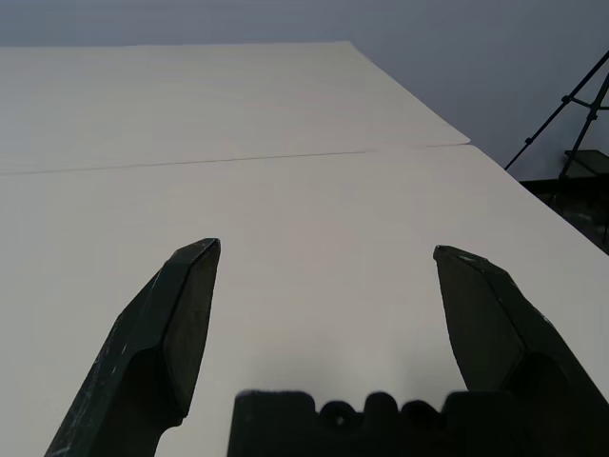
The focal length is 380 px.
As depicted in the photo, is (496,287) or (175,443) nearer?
(496,287)

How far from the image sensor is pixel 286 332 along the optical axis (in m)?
0.200

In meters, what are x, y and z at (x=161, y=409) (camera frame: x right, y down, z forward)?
(-0.028, 0.037, 0.076)

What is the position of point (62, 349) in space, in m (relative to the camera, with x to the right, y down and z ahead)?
(-0.128, 0.066, 0.200)

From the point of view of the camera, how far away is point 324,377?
0.583ft

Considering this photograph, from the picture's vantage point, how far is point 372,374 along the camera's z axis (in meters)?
0.177

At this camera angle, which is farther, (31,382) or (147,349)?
(31,382)

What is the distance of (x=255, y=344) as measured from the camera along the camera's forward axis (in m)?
0.195

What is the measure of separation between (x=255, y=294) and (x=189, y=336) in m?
0.138

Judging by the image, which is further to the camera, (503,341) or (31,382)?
(31,382)

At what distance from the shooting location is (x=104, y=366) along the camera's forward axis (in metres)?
0.065

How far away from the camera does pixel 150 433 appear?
72 mm

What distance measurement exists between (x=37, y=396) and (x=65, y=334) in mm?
36

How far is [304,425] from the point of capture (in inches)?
2.29

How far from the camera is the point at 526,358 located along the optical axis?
0.241 ft

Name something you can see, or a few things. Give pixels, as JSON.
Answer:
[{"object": "thin black stand", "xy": [569, 98]}]

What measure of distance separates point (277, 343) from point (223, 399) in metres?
0.038

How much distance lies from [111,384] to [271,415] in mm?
27
